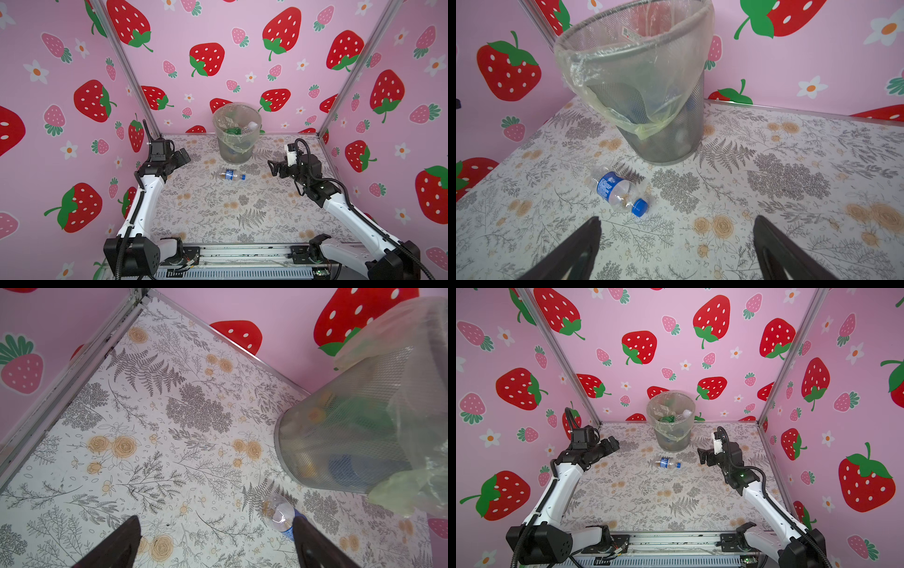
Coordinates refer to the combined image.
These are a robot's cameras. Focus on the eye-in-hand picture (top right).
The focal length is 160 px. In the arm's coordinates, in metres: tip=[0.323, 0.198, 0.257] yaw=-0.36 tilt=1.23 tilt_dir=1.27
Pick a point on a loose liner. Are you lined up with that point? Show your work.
Loose liner: pixel (649, 97)
Going straight down, the gripper lands at: (699, 270)
Error right in the image ≈ -0.039 m
Error up in the image ≈ 0.160 m
Image right, in the arm's axes = (cos(yaw), sin(yaw)) = (cos(-0.36), sin(-0.36)) = (0.936, -0.352)
Image up, in the arm's axes = (-sin(yaw), cos(yaw)) = (0.352, 0.936)
Move = error right × image right + error up × image up = -0.039 × (0.936, -0.352) + 0.160 × (0.352, 0.936) = (0.020, 0.163) m
New position = tip + move = (0.323, 0.198) + (0.020, 0.163) = (0.343, 0.361) m
Distance to move = √(0.020² + 0.163²) = 0.164 m
Lined up (within 0.02 m)? 0.164 ≥ 0.02, so no
